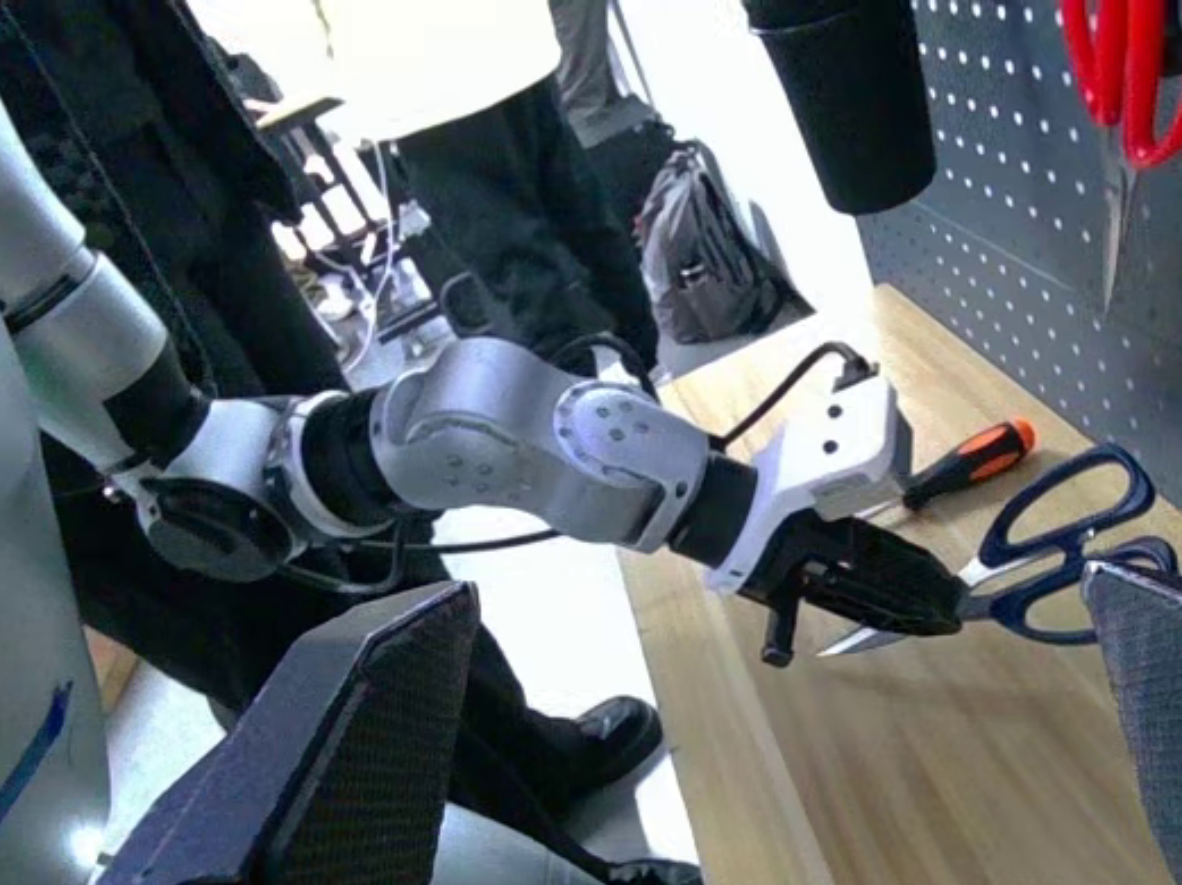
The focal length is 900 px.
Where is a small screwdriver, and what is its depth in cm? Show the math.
Location: (1003, 443)
Opposite edges: (903, 496), (1033, 431)
Size in the image = sqrt((1033 - 903)^2 + (496 - 431)^2) = 145 px
Actual size: about 8.4 cm
Depth = focal length * actual size / size in the image = 900 * 8.4 / 145 = 52.1 cm
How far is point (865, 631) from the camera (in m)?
0.450
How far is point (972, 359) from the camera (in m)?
0.635
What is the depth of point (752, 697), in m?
0.461
